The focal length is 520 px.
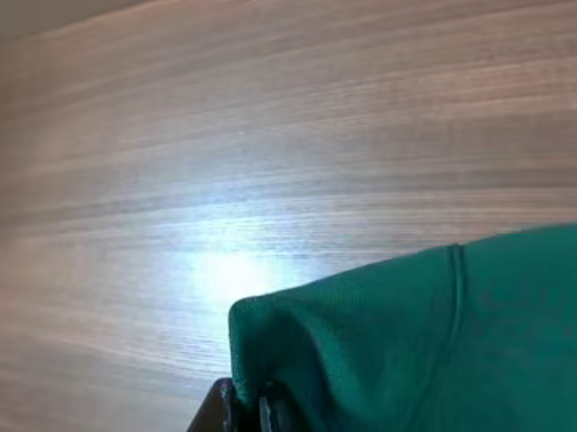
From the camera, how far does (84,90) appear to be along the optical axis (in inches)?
22.48

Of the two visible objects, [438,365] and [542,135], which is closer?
[438,365]

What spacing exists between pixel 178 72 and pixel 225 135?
0.100m

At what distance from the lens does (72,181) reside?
1.760ft

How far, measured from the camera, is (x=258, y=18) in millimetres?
483

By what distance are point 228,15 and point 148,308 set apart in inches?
11.35

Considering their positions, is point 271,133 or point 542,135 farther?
point 271,133

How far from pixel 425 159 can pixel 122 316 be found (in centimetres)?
29.0

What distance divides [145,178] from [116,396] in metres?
0.198

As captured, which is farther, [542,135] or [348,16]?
[348,16]

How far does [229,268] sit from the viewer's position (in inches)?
16.62

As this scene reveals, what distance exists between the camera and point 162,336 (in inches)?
17.06

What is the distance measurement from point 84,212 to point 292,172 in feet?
0.765

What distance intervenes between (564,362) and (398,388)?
0.307 ft

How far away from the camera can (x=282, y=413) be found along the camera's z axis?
76 millimetres

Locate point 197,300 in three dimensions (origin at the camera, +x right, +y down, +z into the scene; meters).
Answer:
(-0.075, 0.070, 0.428)

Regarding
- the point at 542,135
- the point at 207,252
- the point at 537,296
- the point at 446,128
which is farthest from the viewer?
the point at 207,252

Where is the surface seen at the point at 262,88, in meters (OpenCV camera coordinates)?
(-0.024, -0.112, 0.458)

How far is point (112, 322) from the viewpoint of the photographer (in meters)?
0.460

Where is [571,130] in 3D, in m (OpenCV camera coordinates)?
(0.180, -0.055, 0.339)

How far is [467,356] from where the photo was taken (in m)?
0.319

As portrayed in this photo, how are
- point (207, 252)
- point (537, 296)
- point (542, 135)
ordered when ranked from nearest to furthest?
point (537, 296) < point (542, 135) < point (207, 252)

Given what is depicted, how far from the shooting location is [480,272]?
33.4 cm
